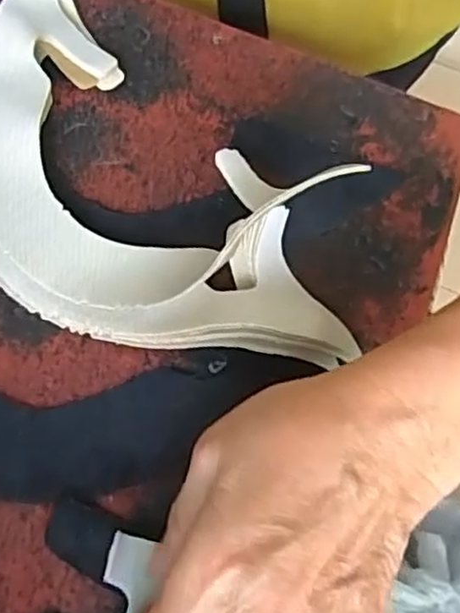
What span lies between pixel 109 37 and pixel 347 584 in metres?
0.292

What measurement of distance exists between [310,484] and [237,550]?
0.103ft

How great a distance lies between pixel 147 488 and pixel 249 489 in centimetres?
7.4

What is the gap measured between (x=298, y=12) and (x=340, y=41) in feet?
0.121

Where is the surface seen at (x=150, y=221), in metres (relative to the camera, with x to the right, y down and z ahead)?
(-0.040, -0.042, 0.333)

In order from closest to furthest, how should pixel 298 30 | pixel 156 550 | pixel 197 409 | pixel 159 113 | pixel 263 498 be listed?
1. pixel 263 498
2. pixel 156 550
3. pixel 197 409
4. pixel 159 113
5. pixel 298 30

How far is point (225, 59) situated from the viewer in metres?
0.372

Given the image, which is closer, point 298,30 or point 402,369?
point 402,369

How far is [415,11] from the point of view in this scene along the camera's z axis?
1.410 feet

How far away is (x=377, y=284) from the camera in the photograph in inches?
13.49

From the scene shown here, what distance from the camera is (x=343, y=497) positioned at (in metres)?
0.238

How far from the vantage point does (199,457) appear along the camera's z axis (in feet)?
0.851

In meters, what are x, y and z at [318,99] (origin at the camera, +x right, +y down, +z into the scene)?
(0.050, -0.117, 0.374)

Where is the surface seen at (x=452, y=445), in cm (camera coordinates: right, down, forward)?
(7.1, 4.3, 24.2)

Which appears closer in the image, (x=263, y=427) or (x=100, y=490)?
(x=263, y=427)

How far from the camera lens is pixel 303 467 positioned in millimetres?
239

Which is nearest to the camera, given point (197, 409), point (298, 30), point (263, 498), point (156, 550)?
point (263, 498)

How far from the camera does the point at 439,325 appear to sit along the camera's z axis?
0.819 feet

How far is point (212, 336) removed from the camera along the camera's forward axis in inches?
11.93

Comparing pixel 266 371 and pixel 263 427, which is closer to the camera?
pixel 263 427

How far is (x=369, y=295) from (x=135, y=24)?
20.1 cm

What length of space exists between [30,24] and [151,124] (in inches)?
3.39

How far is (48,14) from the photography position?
0.346 m
